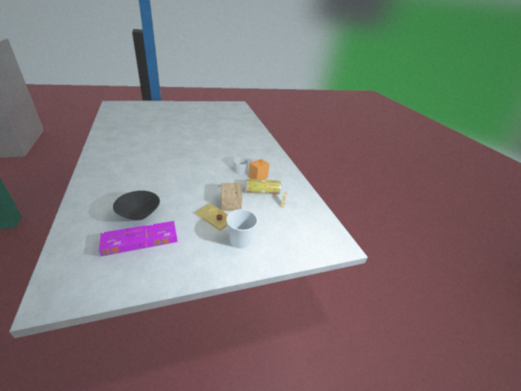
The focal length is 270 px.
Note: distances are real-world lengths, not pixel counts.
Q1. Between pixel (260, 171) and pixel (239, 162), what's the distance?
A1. 12.8 centimeters

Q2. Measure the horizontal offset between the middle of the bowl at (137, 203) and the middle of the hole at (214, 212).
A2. 23.4 centimeters

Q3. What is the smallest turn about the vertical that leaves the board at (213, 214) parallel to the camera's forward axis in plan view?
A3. 57 degrees

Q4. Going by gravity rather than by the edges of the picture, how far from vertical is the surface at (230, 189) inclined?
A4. 89 degrees

